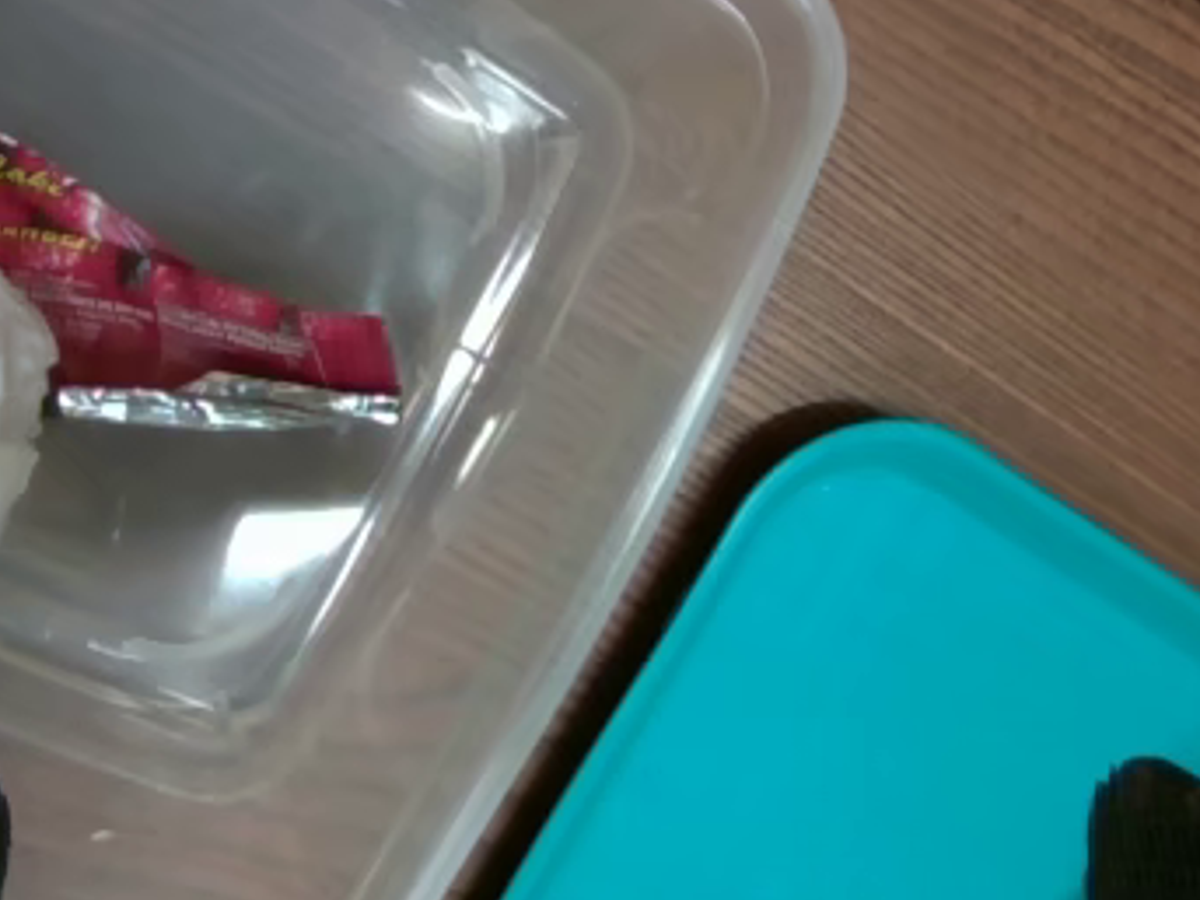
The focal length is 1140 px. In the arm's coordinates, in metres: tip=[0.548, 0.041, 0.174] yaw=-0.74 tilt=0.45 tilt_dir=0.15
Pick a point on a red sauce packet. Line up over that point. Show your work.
Red sauce packet: at (187, 355)
Going straight down, the gripper lands at: (327, 463)
Gap right in the picture ≈ -0.030 m
Gap up in the picture ≈ 0.027 m
Picture right, in the arm's axes = (cos(yaw), sin(yaw)) = (cos(-0.74), sin(-0.74)) = (0.738, -0.674)
Picture up, in the arm's axes = (-sin(yaw), cos(yaw)) = (0.674, 0.738)
Move = gap right · picture right + gap up · picture up = -0.030 · (0.738, -0.674) + 0.027 · (0.674, 0.738) = (-0.004, 0.040) m
Target = tip + move = (0.548, 0.041) + (-0.004, 0.040) = (0.544, 0.081) m
Distance to move = √((-0.004)² + 0.040²) = 0.040 m
Already lined up (within 0.02 m)? 0.040 ≥ 0.02, so no
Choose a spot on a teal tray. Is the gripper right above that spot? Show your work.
Teal tray: at (809, 856)
Going straight down, the gripper lands at: (327, 463)
Gap right in the picture ≈ 0.129 m
Gap up in the picture ≈ -0.114 m
Picture right, in the arm's axes = (cos(yaw), sin(yaw)) = (cos(-0.74), sin(-0.74)) = (0.738, -0.674)
Picture up, in the arm's axes = (-sin(yaw), cos(yaw)) = (0.674, 0.738)
Move = gap right · picture right + gap up · picture up = 0.129 · (0.738, -0.674) + (-0.114) · (0.674, 0.738) = (0.018, -0.171) m
Target = tip + move = (0.548, 0.041) + (0.018, -0.171) = (0.566, -0.130) m
Distance to move = √(0.018² + (-0.171)²) = 0.172 m
Lined up (within 0.02 m)? 0.172 ≥ 0.02, so no
